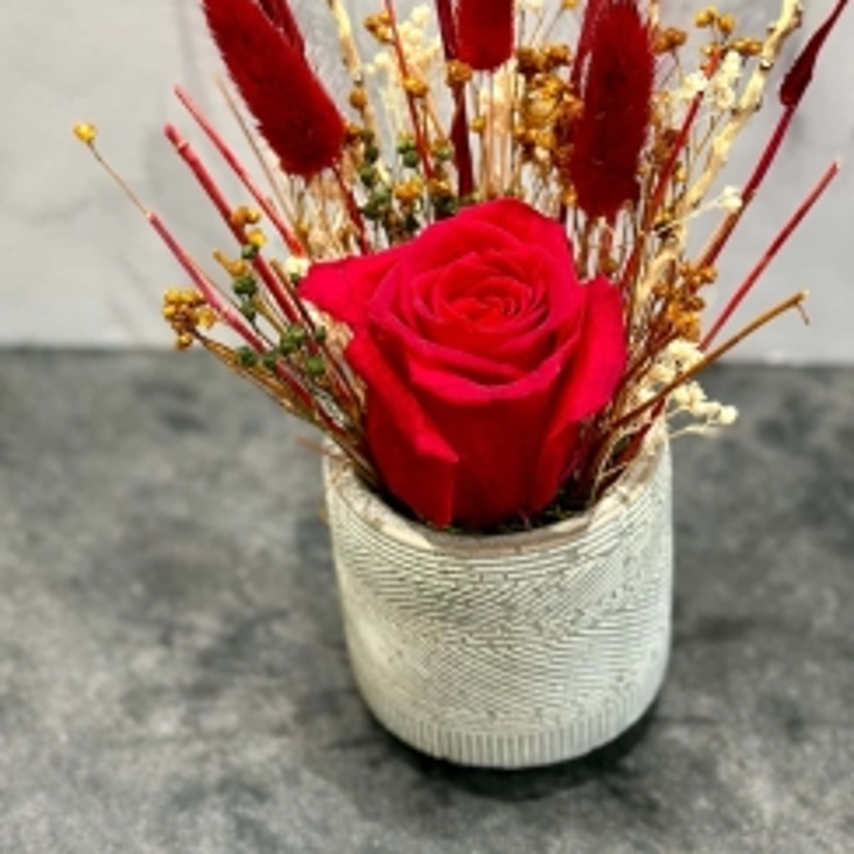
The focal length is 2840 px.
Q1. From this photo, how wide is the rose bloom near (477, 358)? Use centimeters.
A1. Approximately 6.6 cm

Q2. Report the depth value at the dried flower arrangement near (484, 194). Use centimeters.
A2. Approximately 65.5 cm

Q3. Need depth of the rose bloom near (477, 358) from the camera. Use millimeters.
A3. Approximately 587 mm

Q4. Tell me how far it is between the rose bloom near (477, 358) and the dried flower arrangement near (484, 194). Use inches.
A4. Approximately 3.0 in

